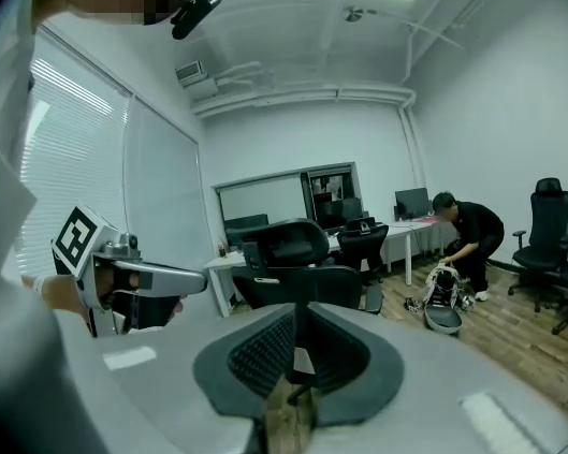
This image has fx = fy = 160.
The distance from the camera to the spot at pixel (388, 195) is 2.2 m.
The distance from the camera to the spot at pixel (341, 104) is 2.1 m.
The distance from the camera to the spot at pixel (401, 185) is 2.2 m.
